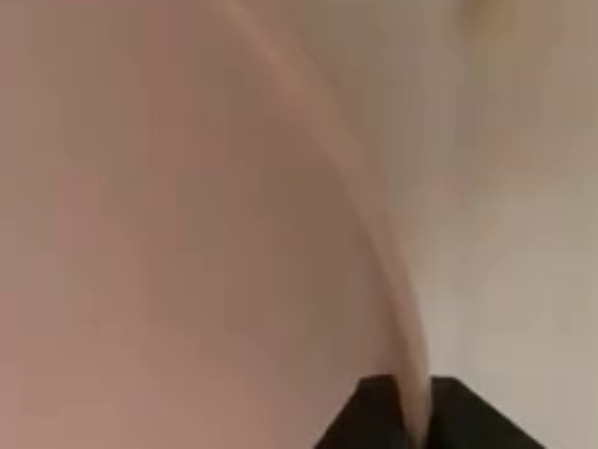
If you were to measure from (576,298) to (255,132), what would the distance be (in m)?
0.078

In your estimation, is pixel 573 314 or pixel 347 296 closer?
pixel 347 296

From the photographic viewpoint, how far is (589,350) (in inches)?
6.03

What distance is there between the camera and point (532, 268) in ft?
0.493

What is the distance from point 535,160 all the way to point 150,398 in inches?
2.97

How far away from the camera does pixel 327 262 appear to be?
10.6cm

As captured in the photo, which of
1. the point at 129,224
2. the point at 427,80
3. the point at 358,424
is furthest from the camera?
the point at 427,80

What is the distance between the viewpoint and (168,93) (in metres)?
0.105

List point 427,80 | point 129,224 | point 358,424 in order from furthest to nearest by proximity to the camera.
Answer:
point 427,80, point 129,224, point 358,424

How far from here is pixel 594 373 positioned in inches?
6.09

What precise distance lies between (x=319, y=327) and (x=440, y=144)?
50mm

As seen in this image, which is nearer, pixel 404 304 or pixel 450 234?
pixel 404 304

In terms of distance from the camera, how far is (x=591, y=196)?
14.3 centimetres

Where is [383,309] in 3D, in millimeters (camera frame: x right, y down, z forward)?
(11, 10, 102)

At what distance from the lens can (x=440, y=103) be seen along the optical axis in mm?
144

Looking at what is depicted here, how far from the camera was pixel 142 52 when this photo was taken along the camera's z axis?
0.103m

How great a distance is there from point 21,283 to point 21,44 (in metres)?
0.039

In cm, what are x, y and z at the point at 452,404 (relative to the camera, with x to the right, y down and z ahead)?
(1.8, 2.1, 9.8)

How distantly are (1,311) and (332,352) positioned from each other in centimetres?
5.7

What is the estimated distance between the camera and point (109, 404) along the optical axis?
0.134m

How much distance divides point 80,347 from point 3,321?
0.046ft

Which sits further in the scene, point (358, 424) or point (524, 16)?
point (524, 16)

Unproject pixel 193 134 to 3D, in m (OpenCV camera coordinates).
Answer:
(-0.013, -0.011, 0.106)
